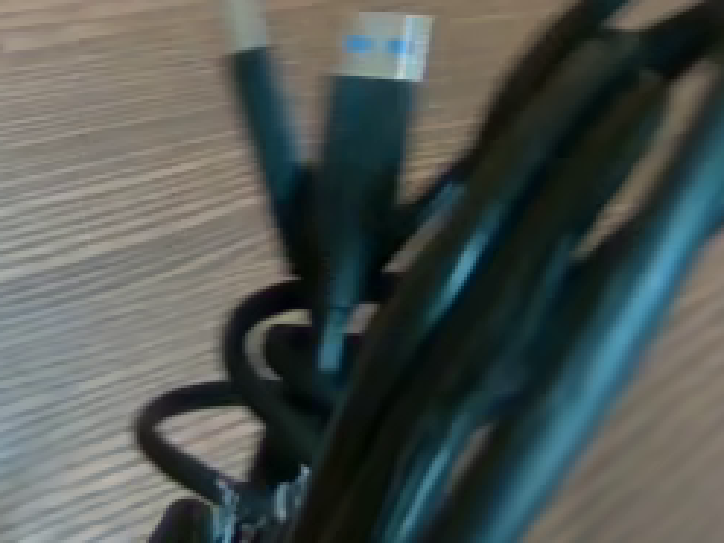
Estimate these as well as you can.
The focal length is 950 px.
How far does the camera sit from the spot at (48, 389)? 29.3 cm.
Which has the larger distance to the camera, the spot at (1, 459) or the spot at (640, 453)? The spot at (640, 453).
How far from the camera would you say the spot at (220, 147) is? 36.5 cm.
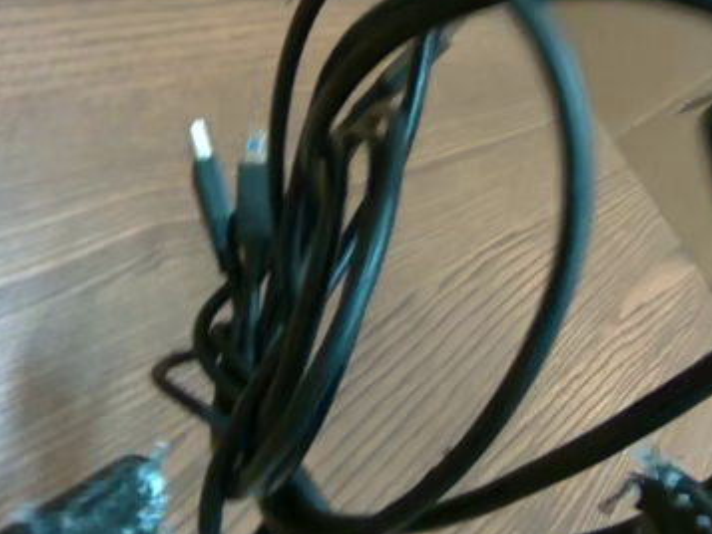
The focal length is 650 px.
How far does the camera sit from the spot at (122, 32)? 40.2 cm.
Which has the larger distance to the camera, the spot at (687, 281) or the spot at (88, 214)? The spot at (687, 281).
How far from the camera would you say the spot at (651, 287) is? 68.4 cm.
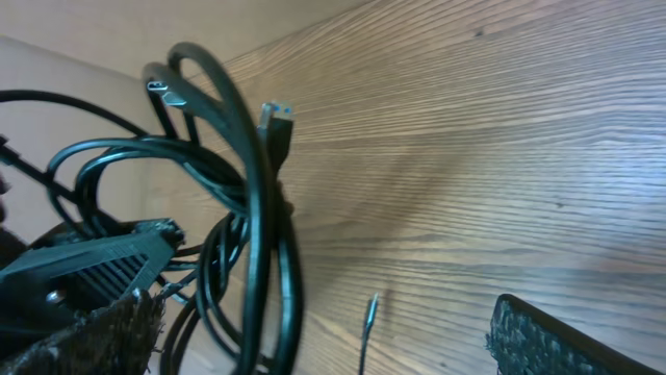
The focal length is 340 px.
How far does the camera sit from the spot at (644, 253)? 21.0 cm.
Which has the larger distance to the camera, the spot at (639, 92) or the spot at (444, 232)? The spot at (444, 232).
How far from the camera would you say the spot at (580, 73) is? 24.1 cm.
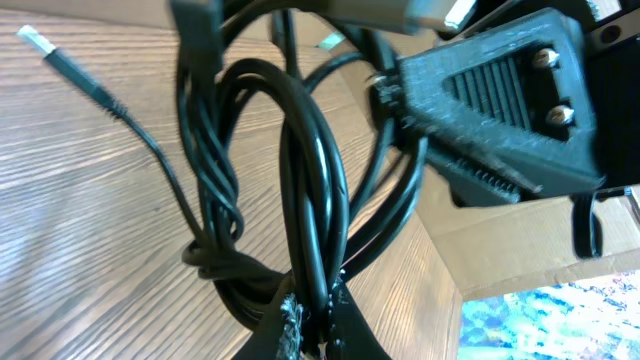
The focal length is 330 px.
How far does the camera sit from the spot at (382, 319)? 56.2 cm.
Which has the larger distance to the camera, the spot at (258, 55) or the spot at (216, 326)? The spot at (258, 55).
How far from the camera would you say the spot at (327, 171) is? 8.6 cm.
